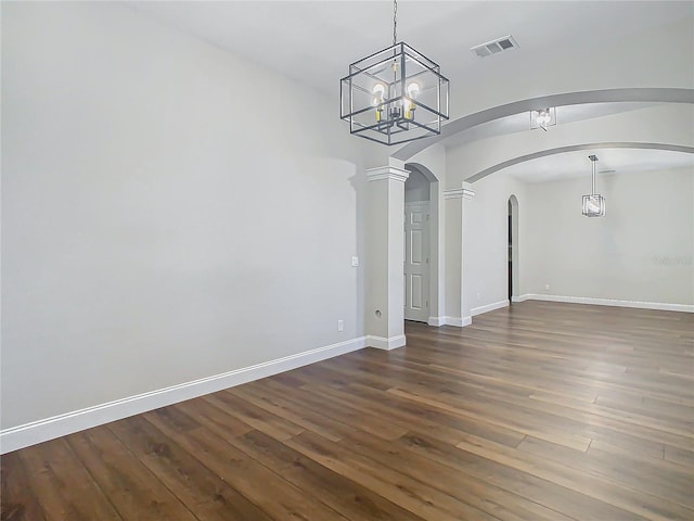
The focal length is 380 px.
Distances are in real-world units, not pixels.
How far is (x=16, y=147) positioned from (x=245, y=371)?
2462 mm

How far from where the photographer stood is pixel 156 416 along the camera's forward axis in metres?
2.93

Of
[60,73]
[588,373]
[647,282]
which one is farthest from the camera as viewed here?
[647,282]

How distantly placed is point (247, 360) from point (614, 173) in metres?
9.06

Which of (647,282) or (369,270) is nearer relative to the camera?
(369,270)

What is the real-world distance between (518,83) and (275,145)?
2453mm

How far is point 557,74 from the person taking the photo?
11.2 ft

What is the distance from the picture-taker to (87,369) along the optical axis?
8.95 feet

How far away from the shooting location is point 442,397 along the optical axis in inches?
129

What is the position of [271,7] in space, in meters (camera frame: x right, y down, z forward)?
(-0.57, -1.91, 2.86)

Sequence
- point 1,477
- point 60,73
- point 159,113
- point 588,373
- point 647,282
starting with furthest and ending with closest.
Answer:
point 647,282 → point 588,373 → point 159,113 → point 60,73 → point 1,477

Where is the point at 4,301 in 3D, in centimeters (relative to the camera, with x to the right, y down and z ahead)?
(-214, 25, 238)

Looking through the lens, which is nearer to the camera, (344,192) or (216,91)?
(216,91)

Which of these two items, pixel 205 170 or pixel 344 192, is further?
pixel 344 192

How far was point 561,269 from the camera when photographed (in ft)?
31.4

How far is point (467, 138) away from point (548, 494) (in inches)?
208

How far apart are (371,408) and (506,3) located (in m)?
3.24

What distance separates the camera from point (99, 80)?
9.06ft

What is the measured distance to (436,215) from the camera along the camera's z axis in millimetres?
6484

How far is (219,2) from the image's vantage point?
9.27ft

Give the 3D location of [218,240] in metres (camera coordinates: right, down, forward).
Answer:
(-1.16, -0.18, 3.44)

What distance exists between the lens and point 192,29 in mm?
3184

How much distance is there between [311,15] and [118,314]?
2.72 m
